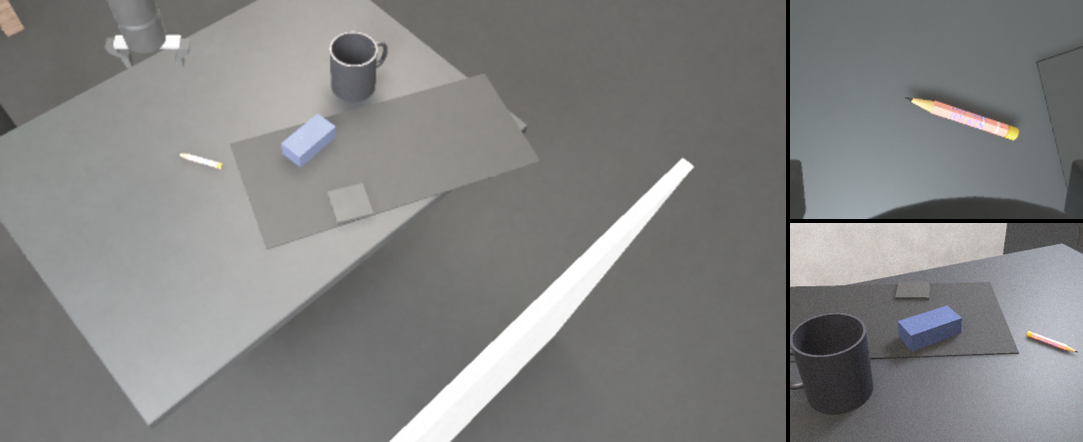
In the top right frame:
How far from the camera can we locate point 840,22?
29.1cm

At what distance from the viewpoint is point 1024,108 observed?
32.4 centimetres

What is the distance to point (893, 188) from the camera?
33.8 centimetres

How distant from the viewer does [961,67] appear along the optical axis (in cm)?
30.9

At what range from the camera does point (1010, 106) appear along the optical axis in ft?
1.059

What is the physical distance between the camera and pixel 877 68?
304 millimetres

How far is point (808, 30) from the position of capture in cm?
29.1

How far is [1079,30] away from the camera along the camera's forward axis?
0.307 meters
